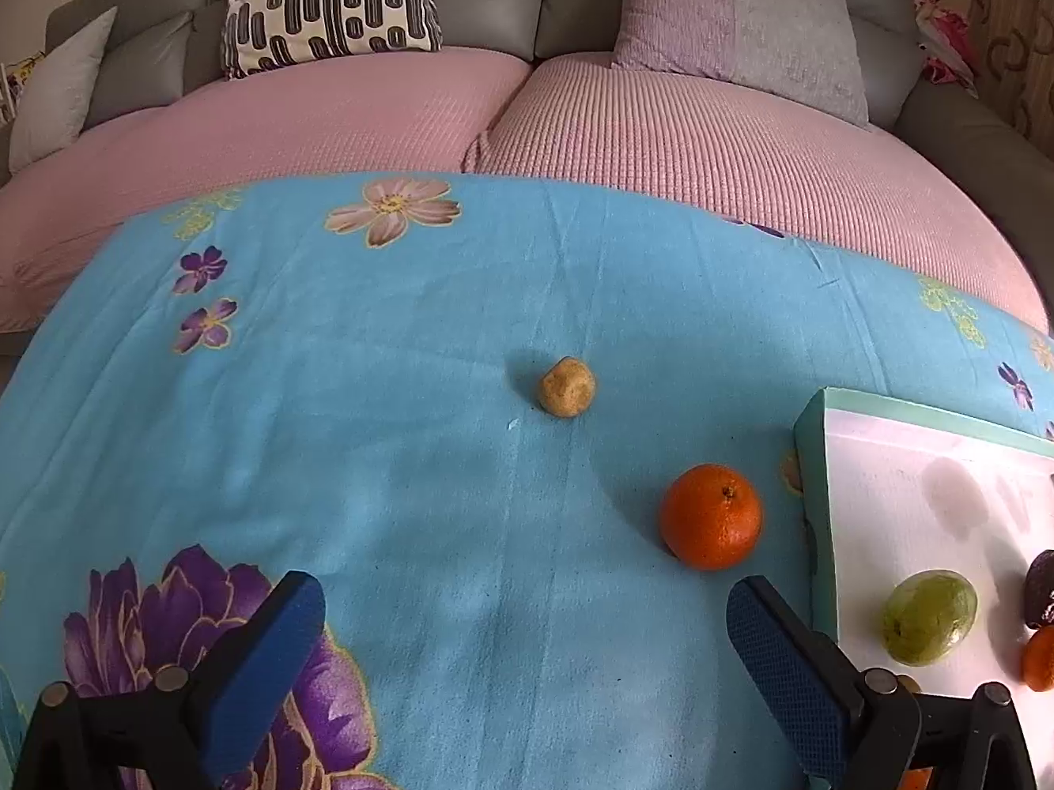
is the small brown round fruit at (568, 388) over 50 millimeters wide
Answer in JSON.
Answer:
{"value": false}
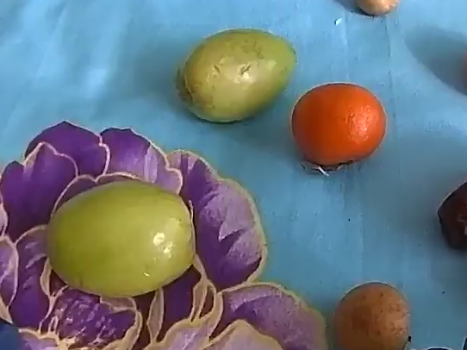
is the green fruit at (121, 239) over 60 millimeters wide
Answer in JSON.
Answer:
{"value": false}
